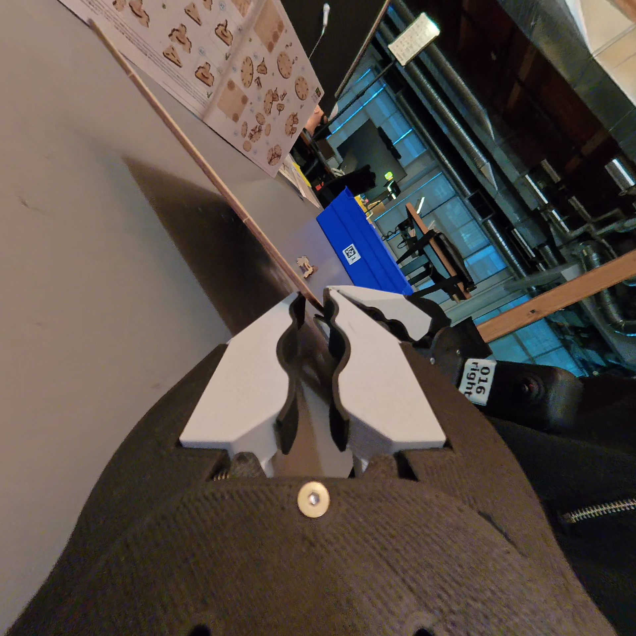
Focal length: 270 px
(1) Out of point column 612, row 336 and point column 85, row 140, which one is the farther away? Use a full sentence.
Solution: Between point column 612, row 336 and point column 85, row 140, the greater distance from the camera belongs to point column 612, row 336.
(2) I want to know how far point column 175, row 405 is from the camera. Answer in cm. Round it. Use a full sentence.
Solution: The distance from the camera to point column 175, row 405 is 7 centimeters.
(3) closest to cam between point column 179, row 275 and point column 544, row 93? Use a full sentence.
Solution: Between point column 179, row 275 and point column 544, row 93, the one closer to the camera is point column 179, row 275.
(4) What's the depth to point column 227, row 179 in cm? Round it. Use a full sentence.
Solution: Point column 227, row 179 lies at roughly 32 centimeters from the camera.
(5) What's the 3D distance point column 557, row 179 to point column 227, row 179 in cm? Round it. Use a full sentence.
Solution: The Euclidean distance from point column 557, row 179 to point column 227, row 179 measures 491 centimeters.
